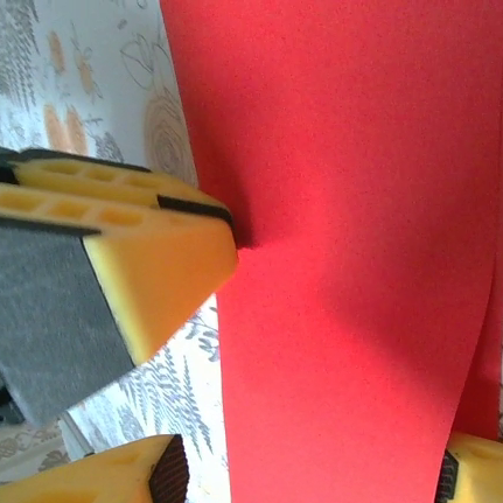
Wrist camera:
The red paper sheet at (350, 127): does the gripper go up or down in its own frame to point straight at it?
Up
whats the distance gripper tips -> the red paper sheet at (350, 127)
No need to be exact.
Approx. 7cm
